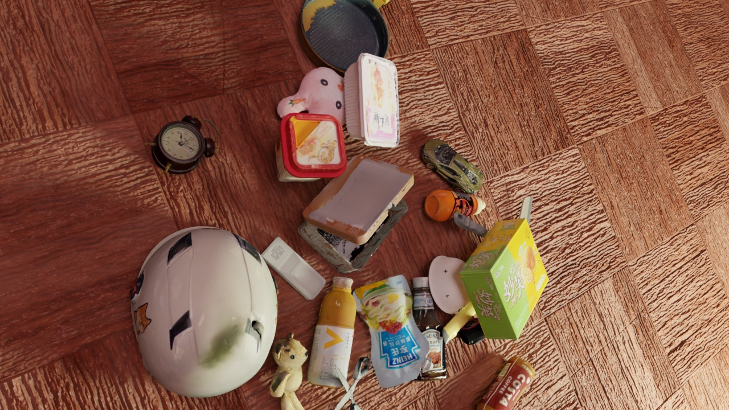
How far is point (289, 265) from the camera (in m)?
0.924
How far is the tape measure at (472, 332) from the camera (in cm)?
105.2
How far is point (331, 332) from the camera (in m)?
0.885
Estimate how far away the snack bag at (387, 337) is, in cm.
96.8
